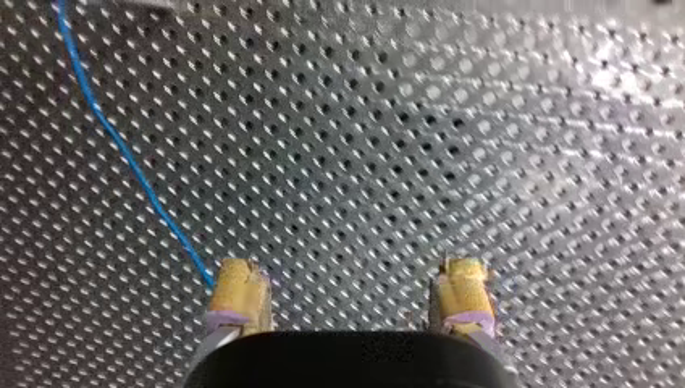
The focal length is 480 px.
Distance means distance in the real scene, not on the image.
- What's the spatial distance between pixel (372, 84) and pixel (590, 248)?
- About 20.7 cm.
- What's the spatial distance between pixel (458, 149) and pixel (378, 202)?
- About 7.3 cm.
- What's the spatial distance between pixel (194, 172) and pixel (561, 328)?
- About 32.4 cm.
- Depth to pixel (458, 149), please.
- About 36.7 cm.
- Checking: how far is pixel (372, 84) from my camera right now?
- About 35.8 cm.
